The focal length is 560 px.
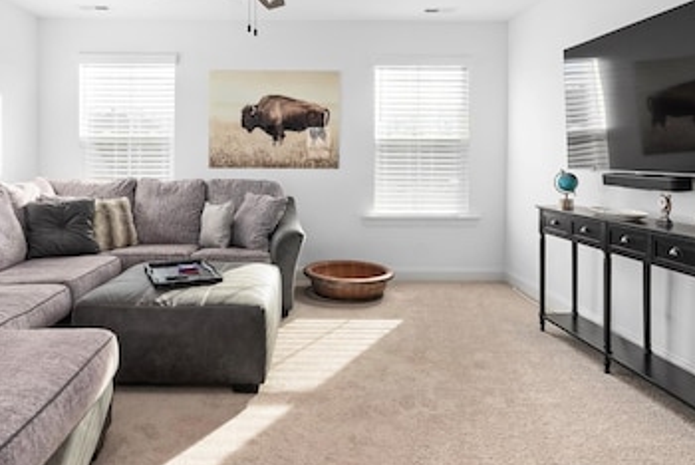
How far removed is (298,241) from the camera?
14.0ft

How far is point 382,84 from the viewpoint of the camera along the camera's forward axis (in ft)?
17.4

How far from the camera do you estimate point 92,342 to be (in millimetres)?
2034

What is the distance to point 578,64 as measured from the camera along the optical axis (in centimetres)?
372

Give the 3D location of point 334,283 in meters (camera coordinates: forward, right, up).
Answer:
(4.66, -0.13, -0.39)

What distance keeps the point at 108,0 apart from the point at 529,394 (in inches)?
162

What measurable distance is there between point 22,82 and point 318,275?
3.14 meters

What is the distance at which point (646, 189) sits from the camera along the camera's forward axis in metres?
3.38

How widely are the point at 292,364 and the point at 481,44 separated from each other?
3.60 m

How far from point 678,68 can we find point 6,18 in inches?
188

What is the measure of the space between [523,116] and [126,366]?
3900 millimetres

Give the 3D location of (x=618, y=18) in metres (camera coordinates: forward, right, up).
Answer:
(3.61, 1.70, 1.37)

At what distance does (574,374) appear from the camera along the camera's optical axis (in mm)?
3379

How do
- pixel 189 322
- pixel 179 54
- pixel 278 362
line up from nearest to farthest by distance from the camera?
pixel 189 322
pixel 278 362
pixel 179 54

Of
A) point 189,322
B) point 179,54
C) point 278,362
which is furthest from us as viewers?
point 179,54

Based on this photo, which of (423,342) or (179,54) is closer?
(423,342)

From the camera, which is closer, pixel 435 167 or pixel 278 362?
pixel 278 362

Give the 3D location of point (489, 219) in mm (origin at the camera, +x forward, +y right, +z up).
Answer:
(5581, 1327, 159)

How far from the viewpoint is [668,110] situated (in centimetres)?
297

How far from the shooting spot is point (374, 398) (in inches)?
115

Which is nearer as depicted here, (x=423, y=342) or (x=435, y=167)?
(x=423, y=342)

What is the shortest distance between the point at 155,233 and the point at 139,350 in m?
1.98

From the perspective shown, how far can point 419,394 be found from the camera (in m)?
3.01
